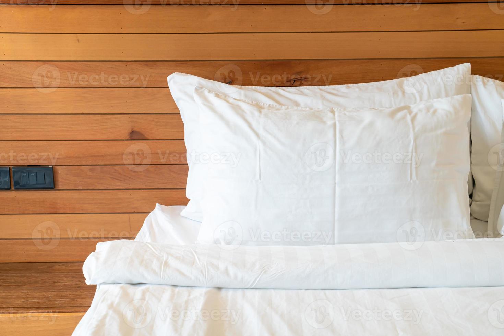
Question: How far into the scene is the white pillow at column 306, row 98, counting from the camera? [feet] Roughly is fine. Just the number.
Answer: 5

Question: What depth does the camera see the light switch plate at column 33, row 177 at? [feet] Roughly is fine. Just the number.
Answer: 5

Question: Quick one: depth of the spot at pixel column 392, row 228? [feet] Roughly is fine. Just the number.
Answer: 4

Question: Checking: how far is the spot at pixel column 361, row 147 from my camera right now? [feet] Roughly is fine. Just the number.
Answer: 4

Question: I want to know how far the spot at pixel column 157, row 13 is from the camera. [feet] Roughly is fine. Just the number.
Answer: 5

Question: Is the spot at pixel column 121, row 57 less than 7 feet away from where the picture was taken?
Answer: yes

